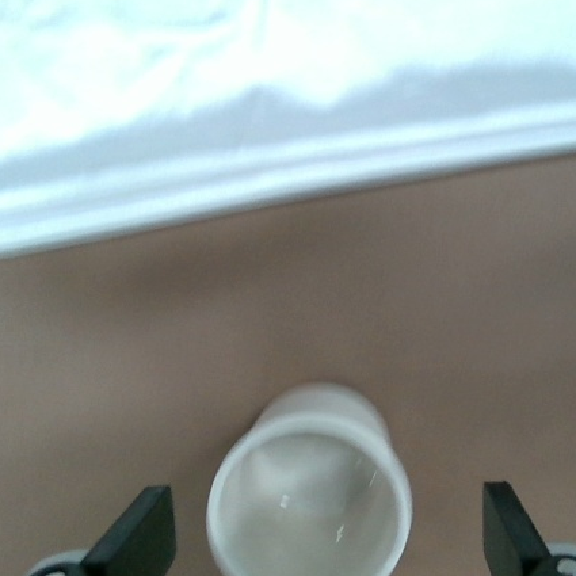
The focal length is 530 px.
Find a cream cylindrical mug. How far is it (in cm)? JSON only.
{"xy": [311, 496], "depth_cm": 31.4}
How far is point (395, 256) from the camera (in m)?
0.32
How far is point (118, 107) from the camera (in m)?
0.31
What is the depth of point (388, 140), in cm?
31.2
